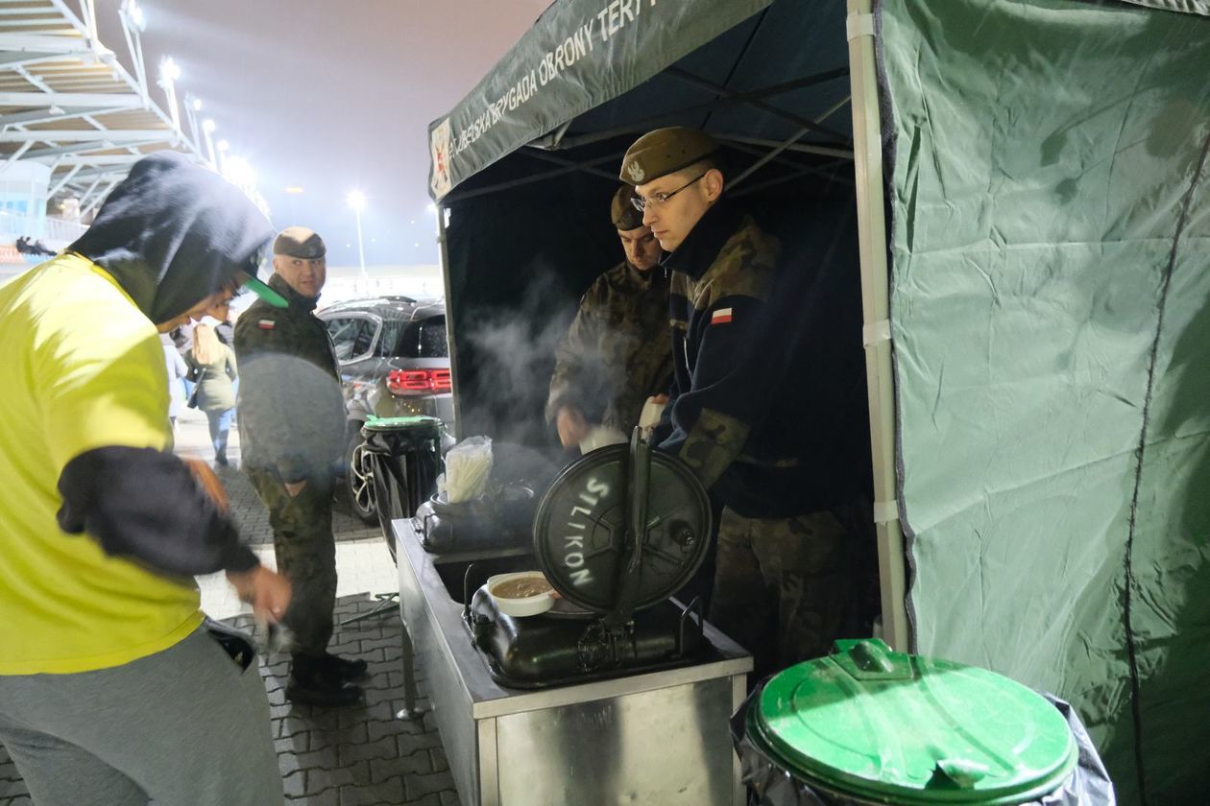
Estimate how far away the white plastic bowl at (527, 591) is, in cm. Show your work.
Endpoints: (491, 600), (555, 591)
Real size ~ 15.5 cm
Size in pixels = sqrt((555 - 491)**2 + (600 - 591)**2) = 65 px
Focal length ~ 740 px
Depth = focal length * real size / size in pixels = 740 * 15.5 / 65 = 176.5 cm
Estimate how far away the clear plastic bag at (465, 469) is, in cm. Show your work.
Endpoints: (476, 436), (457, 503)
Real size ~ 26.5 cm
Size in pixels = sqrt((476 - 457)**2 + (503 - 436)**2) = 70 px
Depth = focal length * real size / size in pixels = 740 * 26.5 / 70 = 280.1 cm
